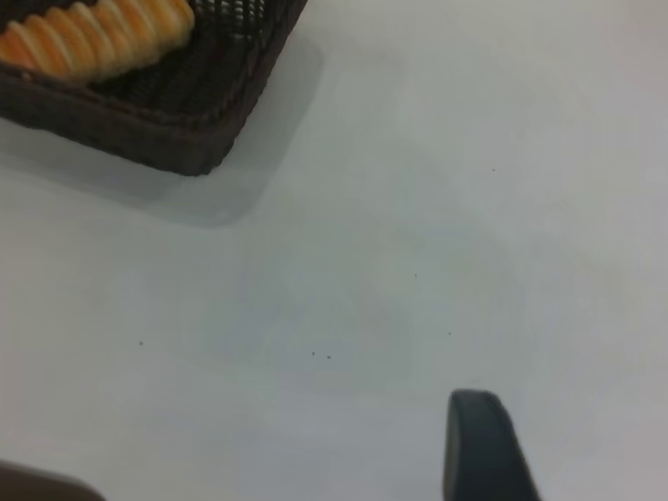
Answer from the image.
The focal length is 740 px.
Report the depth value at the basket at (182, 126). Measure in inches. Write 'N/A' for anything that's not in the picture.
18.0 inches
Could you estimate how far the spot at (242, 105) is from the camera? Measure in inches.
18.7 inches
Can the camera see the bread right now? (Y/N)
Y
